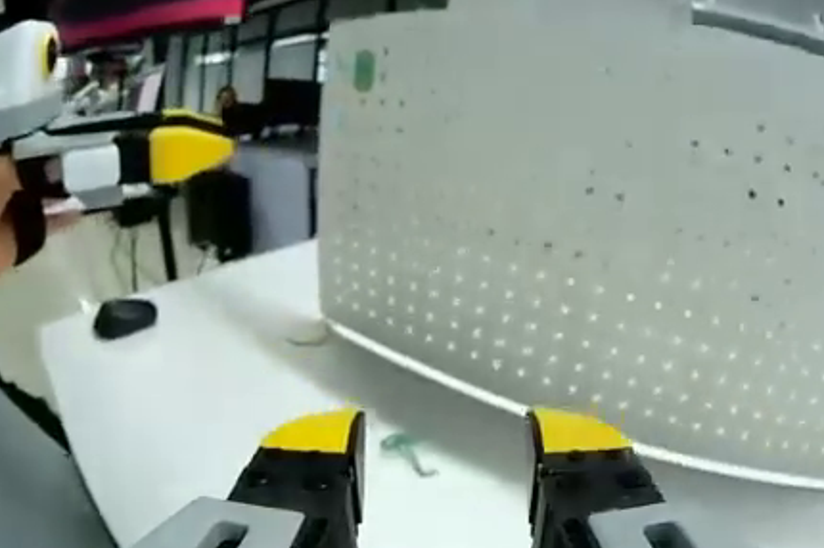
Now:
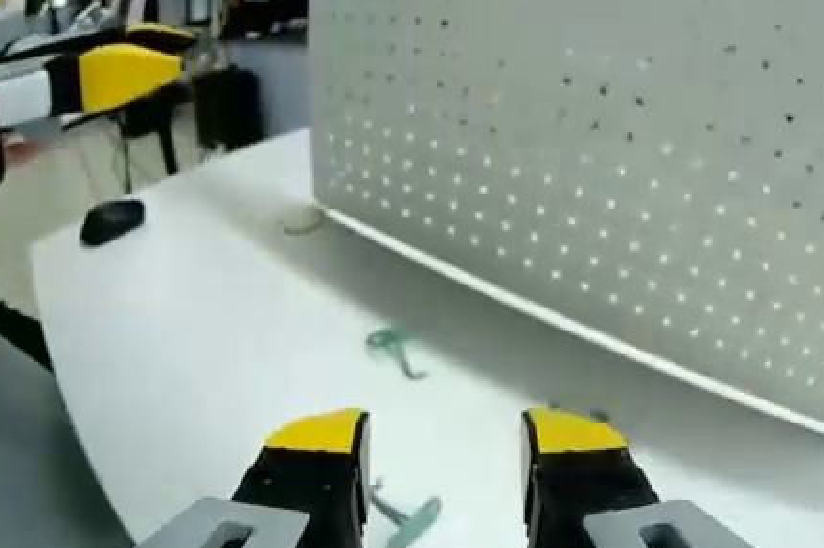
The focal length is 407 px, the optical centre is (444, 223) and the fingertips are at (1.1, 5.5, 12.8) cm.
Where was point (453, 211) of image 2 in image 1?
[454, 321]
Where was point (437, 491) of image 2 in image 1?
out of view
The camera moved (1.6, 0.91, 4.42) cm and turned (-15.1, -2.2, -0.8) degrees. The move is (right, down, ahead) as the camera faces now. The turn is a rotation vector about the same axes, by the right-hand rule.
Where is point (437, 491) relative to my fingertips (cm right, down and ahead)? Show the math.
Same point in image 1: out of view, so can't triangulate
Depth by eye ≈ 20.8 cm
Right of the camera ≈ -0.4 cm
Down from the camera ≈ 16.2 cm
From the fingertips = (right, down, depth) - fingertips = (-0.4, 16.2, 20.8) - (1.1, 5.5, 12.8) = (-1.5, 10.7, 8.0) cm
Between the fingers? no
